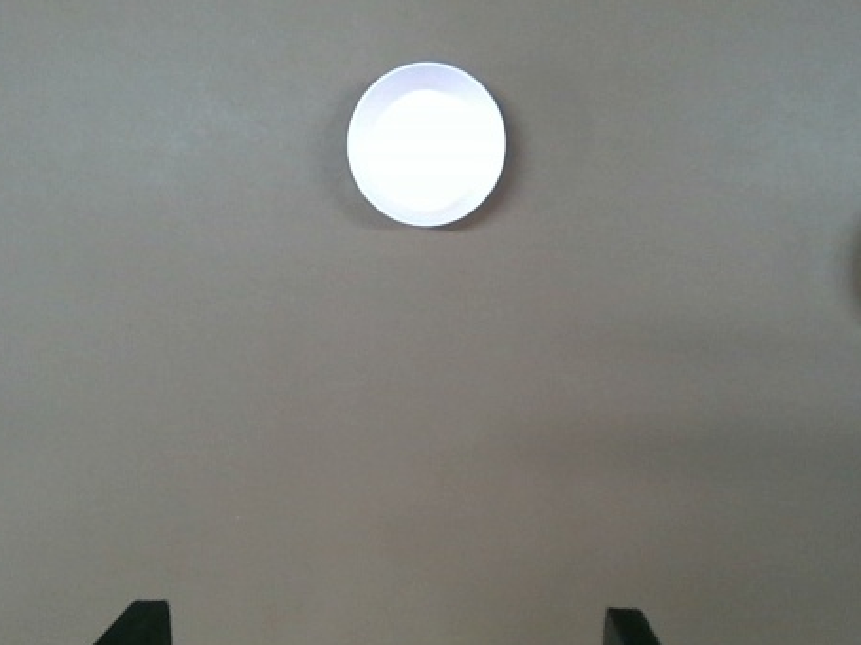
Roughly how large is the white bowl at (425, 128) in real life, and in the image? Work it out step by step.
Actual size ≈ 12.4 cm
Edges: (426, 63), (426, 226)
Size in pixels = 226 - 63 = 163 px
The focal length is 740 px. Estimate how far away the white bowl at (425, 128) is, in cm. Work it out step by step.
Distance from the camera = focal length * actual size / size in pixels = 740 * 12.4 / 163 = 56.3 cm
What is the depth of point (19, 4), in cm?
58.2
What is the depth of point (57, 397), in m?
0.652
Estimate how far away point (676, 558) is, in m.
0.662
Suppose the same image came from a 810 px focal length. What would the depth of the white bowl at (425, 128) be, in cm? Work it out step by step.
Distance from the camera = focal length * actual size / size in pixels = 810 * 12.4 / 163 = 61.6 cm
